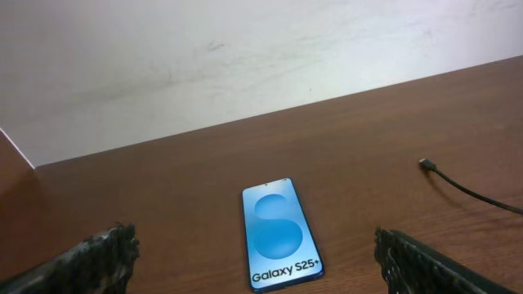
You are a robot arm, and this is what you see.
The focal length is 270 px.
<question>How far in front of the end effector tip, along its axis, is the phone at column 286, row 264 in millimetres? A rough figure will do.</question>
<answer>121 mm.</answer>
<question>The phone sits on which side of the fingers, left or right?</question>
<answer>Right.</answer>
